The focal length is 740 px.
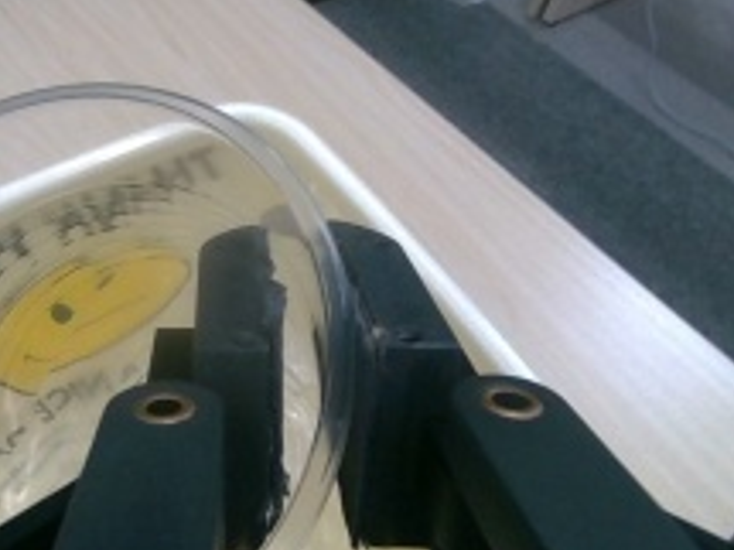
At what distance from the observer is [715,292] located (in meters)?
1.363

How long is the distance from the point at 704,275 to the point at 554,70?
52.1 cm

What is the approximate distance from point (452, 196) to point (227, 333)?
0.381 m

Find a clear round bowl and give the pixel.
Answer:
(46, 336)

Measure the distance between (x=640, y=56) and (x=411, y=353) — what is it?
5.898 ft

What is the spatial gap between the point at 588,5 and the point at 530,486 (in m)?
1.898

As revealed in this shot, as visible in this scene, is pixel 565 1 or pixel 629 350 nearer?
pixel 629 350

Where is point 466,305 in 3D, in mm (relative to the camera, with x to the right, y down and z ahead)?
(26, 8, 216)

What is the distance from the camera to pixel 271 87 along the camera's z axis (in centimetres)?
47.3

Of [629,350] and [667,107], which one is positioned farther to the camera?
[667,107]

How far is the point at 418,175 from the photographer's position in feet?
1.497

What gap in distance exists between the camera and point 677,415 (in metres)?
0.400

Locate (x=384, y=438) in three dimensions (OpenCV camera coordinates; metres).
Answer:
(0.001, 0.017, 0.081)

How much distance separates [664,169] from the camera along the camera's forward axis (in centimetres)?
151.6

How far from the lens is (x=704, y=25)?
6.049ft

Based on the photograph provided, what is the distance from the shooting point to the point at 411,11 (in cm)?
163.9

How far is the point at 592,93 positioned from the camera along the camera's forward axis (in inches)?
63.17

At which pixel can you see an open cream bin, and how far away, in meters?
[356, 193], 0.230 meters

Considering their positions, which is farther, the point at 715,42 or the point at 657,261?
the point at 715,42
